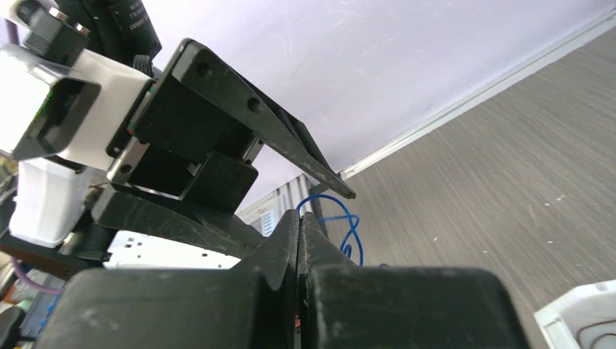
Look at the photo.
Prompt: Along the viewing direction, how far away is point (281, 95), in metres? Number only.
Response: 0.628

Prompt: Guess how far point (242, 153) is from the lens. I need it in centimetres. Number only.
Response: 21.8

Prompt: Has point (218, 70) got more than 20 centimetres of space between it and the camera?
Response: No

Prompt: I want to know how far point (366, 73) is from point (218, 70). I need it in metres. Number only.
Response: 0.513

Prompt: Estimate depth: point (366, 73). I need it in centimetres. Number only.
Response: 62.3

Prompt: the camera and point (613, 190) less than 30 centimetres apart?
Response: No

